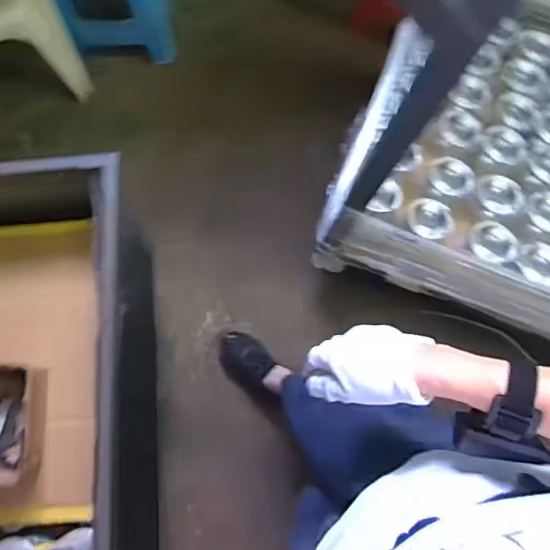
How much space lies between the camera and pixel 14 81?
1650 millimetres

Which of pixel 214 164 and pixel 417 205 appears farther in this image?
pixel 214 164

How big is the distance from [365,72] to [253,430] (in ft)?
3.60

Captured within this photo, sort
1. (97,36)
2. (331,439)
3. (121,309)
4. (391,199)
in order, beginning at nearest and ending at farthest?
(121,309)
(331,439)
(391,199)
(97,36)

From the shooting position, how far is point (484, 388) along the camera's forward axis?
43.1 cm

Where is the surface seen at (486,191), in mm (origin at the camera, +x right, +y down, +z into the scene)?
(472, -197, 1103)

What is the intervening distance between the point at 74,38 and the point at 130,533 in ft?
4.17

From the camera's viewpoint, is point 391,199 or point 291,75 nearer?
point 391,199

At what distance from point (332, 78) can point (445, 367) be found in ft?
4.09

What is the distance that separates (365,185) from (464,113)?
1.180 feet

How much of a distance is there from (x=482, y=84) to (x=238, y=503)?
1186mm

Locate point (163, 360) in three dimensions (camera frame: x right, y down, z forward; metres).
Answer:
(-0.306, 0.221, 1.297)

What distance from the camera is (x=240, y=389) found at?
1.34m

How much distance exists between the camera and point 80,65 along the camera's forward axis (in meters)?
1.28

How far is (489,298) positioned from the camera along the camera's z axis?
1.16 meters

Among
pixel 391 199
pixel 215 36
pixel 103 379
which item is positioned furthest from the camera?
pixel 215 36

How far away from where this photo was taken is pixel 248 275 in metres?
1.58

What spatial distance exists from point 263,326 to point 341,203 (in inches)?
28.39

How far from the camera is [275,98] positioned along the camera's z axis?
1.51m

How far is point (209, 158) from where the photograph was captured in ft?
5.00

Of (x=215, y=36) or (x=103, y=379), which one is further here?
(x=215, y=36)

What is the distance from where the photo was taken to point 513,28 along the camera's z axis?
1137 millimetres

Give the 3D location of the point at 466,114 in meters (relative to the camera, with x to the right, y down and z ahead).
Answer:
(0.439, -0.377, 1.098)
